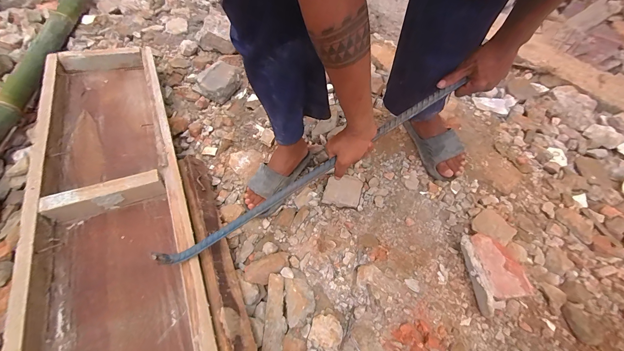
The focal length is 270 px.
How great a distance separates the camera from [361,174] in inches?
28.91

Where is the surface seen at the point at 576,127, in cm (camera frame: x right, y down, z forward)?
(84.9, -15.4, 85.6)

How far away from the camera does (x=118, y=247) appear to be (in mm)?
583

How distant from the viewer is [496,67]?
510 millimetres

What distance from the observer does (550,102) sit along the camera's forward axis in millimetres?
898

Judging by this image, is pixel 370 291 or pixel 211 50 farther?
pixel 211 50

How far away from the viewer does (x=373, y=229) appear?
0.629 m

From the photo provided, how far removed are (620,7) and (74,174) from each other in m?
2.298

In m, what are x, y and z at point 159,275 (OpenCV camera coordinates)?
(-0.319, 0.208, 0.558)

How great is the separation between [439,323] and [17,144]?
4.173ft

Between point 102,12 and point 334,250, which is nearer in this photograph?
point 334,250

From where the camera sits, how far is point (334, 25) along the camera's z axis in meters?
0.327

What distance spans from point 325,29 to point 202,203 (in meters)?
0.486

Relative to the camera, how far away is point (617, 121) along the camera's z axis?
0.823 metres

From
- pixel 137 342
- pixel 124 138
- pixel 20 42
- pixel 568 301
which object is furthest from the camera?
pixel 20 42

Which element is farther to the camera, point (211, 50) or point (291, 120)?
point (211, 50)

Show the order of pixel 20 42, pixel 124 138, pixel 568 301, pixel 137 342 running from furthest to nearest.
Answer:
pixel 20 42, pixel 124 138, pixel 568 301, pixel 137 342

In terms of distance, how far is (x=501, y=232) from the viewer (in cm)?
63.1

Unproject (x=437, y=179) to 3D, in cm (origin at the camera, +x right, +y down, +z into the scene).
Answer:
(33.7, 1.0, 71.6)

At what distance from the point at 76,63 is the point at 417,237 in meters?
1.167

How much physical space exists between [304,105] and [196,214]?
0.350 metres

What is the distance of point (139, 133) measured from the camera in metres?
0.771

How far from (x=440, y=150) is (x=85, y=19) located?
1.517 m
